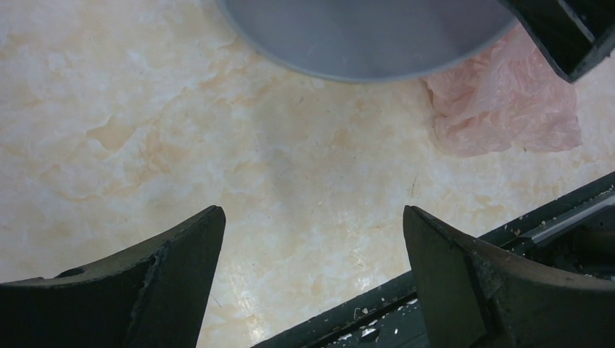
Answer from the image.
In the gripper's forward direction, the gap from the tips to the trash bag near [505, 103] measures 20.7 centimeters.
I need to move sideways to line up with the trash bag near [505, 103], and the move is 21.8 centimeters right.
